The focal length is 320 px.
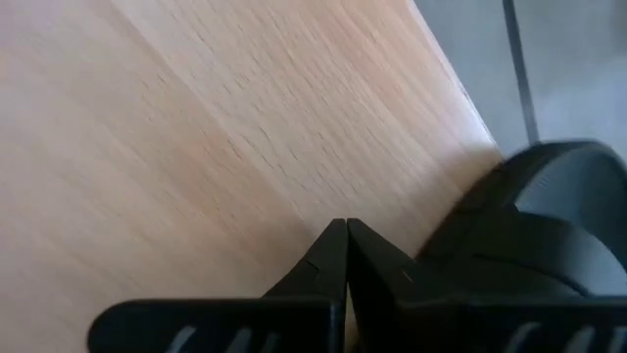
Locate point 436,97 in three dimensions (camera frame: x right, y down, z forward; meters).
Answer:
(0.049, -0.034, 0.134)

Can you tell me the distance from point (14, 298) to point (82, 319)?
1.7 cm

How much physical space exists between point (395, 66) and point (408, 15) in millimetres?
22

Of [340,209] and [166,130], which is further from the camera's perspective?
[340,209]

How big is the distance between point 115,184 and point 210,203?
27mm

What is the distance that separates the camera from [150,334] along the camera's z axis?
36mm

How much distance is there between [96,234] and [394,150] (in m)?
0.104

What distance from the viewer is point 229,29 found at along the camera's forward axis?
10.1 centimetres

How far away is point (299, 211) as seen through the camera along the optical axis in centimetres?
11.4

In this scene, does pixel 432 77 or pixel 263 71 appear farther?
pixel 432 77

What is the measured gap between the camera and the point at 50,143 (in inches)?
3.36

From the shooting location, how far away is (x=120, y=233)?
0.092 metres

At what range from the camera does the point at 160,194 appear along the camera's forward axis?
0.313 feet

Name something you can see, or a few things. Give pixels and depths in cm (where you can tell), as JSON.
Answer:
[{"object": "black slide", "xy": [549, 216]}, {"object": "shelf plank", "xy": [245, 147], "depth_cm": 10.5}]

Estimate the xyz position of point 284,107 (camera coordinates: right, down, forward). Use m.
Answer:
(-0.012, -0.024, 0.109)

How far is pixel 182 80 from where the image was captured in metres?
0.097

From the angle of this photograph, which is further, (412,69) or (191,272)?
(412,69)

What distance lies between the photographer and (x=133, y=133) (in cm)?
9.3
